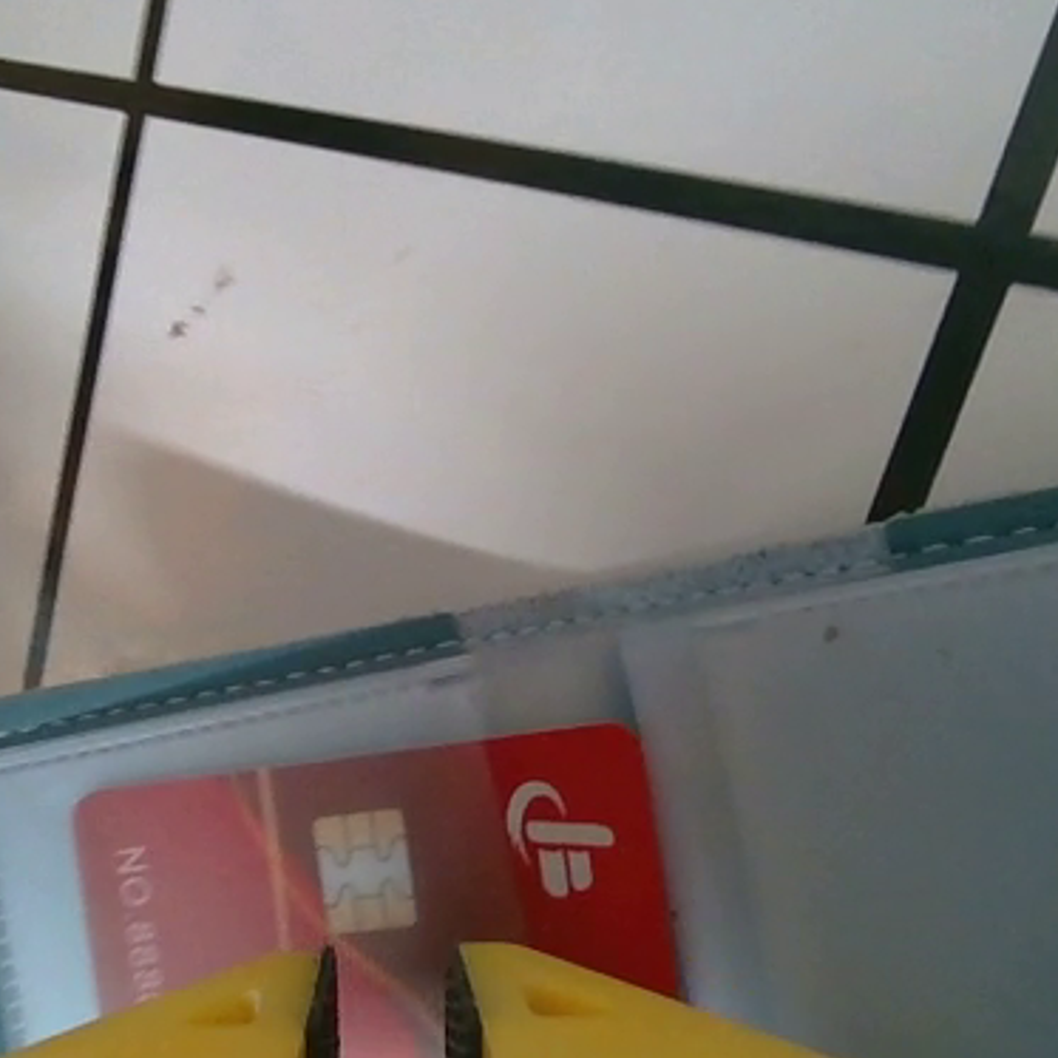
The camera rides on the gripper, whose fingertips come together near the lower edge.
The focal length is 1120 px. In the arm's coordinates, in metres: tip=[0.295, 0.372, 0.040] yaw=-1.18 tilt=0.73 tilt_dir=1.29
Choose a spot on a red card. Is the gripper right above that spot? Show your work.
Red card: pixel (370, 852)
Spot straight below the gripper: (440, 978)
Error right in the image: about -0.007 m
Error up in the image: about 0.010 m
Image right, in the arm's axes = (cos(yaw), sin(yaw)) = (cos(-1.18), sin(-1.18)) = (0.381, -0.925)
Image up, in the arm's axes = (-sin(yaw), cos(yaw)) = (0.925, 0.381)
Move = error right * image right + error up * image up = -0.007 * (0.381, -0.925) + 0.010 * (0.925, 0.381) = (0.007, 0.010) m
Target = tip + move = (0.295, 0.372) + (0.007, 0.010) = (0.302, 0.382) m
Length of the move = sqrt(0.007^2 + 0.010^2) = 0.012 m
Lined up (within 0.02 m)? 0.012 < 0.02, so yes
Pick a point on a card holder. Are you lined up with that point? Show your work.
Card holder: pixel (937, 724)
Spot straight below the gripper: (440, 978)
Error right in the image: about 0.038 m
Error up in the image: about 0.023 m
Image right, in the arm's axes = (cos(yaw), sin(yaw)) = (cos(-1.18), sin(-1.18)) = (0.381, -0.925)
Image up, in the arm's axes = (-sin(yaw), cos(yaw)) = (0.925, 0.381)
Move = error right * image right + error up * image up = 0.038 * (0.381, -0.925) + 0.023 * (0.925, 0.381) = (0.036, -0.026) m
Target = tip + move = (0.295, 0.372) + (0.036, -0.026) = (0.331, 0.346) m
Length of the move = sqrt(0.036^2 + (-0.026)^2) = 0.044 m
Lined up (within 0.02 m)? 0.044 >= 0.02, so no
